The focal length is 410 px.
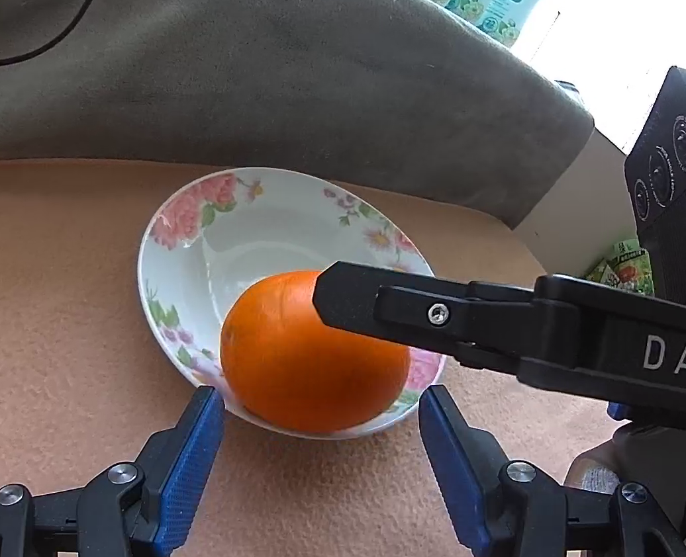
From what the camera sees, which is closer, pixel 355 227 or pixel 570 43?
pixel 355 227

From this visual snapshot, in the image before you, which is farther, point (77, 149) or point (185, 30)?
point (77, 149)

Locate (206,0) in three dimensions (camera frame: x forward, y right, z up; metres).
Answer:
(0.184, -0.076, 0.161)

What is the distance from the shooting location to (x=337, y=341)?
0.12 m

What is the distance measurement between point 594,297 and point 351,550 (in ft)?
0.49

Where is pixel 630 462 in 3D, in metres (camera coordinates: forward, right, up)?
(0.090, 0.087, -0.054)

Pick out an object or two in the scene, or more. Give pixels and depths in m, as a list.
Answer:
- grey blanket (197, 46): 0.200 m
- bowl (172, 272): 0.194 m

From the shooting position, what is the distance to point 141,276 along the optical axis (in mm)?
171

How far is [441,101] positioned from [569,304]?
29.6cm

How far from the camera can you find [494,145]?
376mm

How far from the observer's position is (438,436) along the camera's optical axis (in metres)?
0.10

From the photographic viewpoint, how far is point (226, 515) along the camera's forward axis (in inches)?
5.59

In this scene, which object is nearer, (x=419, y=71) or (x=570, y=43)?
(x=419, y=71)

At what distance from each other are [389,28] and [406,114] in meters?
0.08

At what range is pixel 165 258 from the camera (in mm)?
195

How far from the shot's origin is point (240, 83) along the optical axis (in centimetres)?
23.1

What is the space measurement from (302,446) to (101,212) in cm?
18.5

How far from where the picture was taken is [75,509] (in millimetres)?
57
